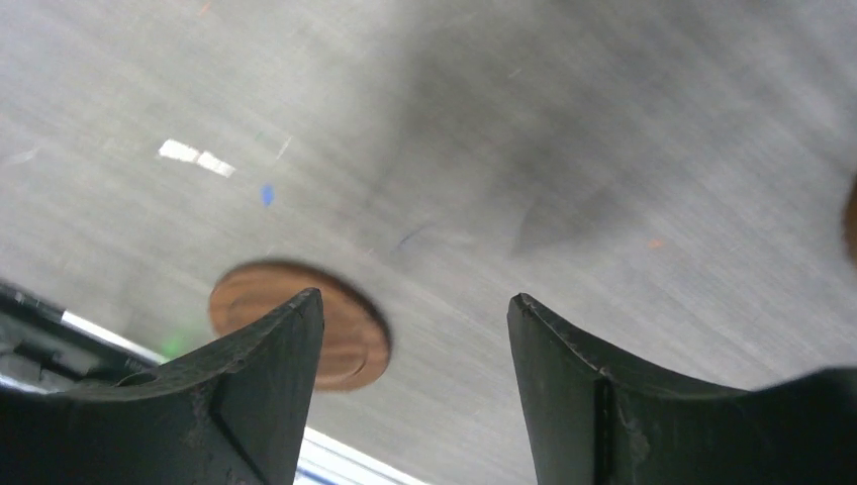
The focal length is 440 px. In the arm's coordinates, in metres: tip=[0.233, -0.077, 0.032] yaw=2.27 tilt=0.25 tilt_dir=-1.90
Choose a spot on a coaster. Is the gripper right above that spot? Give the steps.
Coaster: at (257, 287)
Going straight down, the gripper lands at: (424, 250)
Offset right in the picture ≈ -0.074 m
Offset up in the picture ≈ -0.028 m
Picture right, in the arm's axes = (cos(yaw), sin(yaw)) = (cos(2.27), sin(2.27)) = (-0.644, 0.765)
Picture up, in the arm's axes = (-sin(yaw), cos(yaw)) = (-0.765, -0.644)
Move = offset right · picture right + offset up · picture up = -0.074 · (-0.644, 0.765) + (-0.028) · (-0.765, -0.644) = (0.069, -0.039) m
Goal = tip + move = (0.233, -0.077) + (0.069, -0.039) = (0.302, -0.116) m
Distance to move = √(0.069² + (-0.039)²) = 0.079 m
Lined up (within 0.02 m)? 0.079 ≥ 0.02, so no
